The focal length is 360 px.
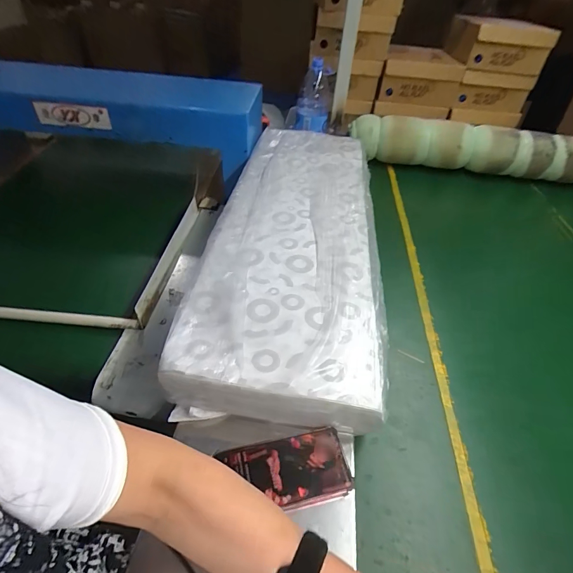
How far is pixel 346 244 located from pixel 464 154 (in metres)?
0.774

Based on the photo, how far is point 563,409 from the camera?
0.589 m

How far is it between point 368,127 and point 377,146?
64 millimetres

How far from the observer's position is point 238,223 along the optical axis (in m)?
0.685

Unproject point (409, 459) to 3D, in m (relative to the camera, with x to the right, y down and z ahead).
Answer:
(0.171, 0.241, 0.498)

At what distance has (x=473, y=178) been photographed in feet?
3.925

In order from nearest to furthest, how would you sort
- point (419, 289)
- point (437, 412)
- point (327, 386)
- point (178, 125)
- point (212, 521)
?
1. point (212, 521)
2. point (327, 386)
3. point (437, 412)
4. point (419, 289)
5. point (178, 125)

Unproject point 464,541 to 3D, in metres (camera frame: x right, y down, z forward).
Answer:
(0.215, 0.308, 0.431)

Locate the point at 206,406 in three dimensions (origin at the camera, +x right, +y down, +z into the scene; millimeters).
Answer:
(-106, 159, 475)

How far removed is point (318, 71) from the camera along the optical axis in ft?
3.462

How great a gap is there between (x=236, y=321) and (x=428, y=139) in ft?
3.034

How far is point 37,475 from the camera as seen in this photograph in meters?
0.191

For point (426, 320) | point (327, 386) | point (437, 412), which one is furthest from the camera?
point (426, 320)

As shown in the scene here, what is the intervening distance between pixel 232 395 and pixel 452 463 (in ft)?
1.060

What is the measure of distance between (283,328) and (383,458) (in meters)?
0.226

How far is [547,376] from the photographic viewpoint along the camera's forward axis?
616mm

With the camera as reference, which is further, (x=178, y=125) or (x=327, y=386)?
(x=178, y=125)

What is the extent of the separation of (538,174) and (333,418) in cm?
117.1

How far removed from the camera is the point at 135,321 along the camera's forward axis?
672 millimetres

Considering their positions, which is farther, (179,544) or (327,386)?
(327,386)

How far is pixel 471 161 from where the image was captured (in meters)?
1.186

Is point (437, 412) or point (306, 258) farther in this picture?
point (306, 258)

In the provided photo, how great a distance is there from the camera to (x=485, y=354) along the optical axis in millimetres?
633
